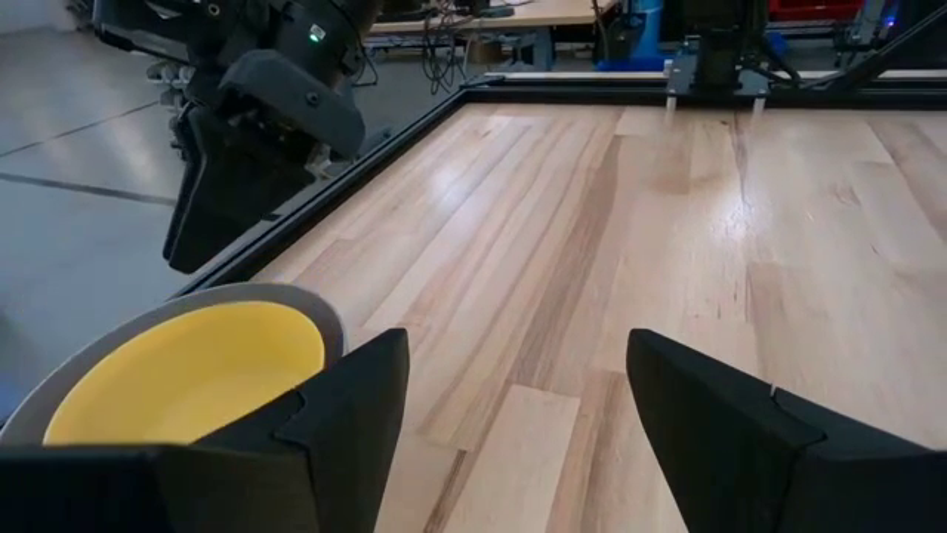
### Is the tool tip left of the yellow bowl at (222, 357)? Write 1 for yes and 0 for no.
0

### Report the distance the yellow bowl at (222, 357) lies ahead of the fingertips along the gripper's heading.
It's 15.2 centimeters.

